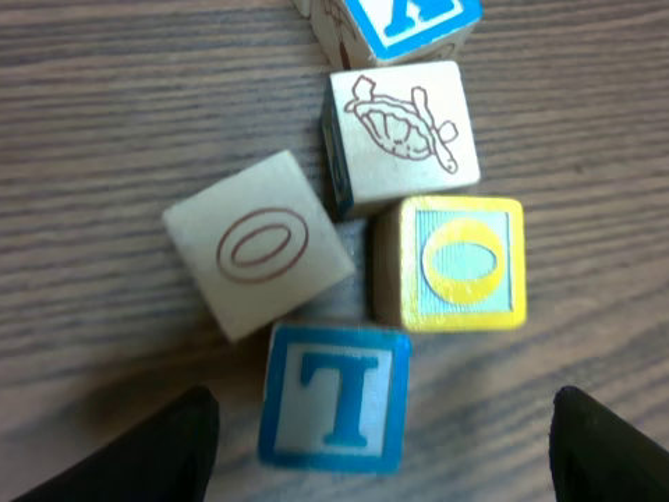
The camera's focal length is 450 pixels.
Estimate depth: the surface at (208,128). Answer in a sentence.
Answer:
From the viewpoint of this photo, the surface at (208,128) is 4.9 in away.
Estimate depth: the surface at (57,255). Answer in a sentence.
Answer:
From the viewpoint of this photo, the surface at (57,255) is 4.7 in away.
Estimate depth: the surface at (298,402). Answer in a sentence.
Answer:
From the viewpoint of this photo, the surface at (298,402) is 3.7 in away.
Estimate depth: the surface at (652,222). Answer in a sentence.
Answer:
From the viewpoint of this photo, the surface at (652,222) is 5.4 in away.
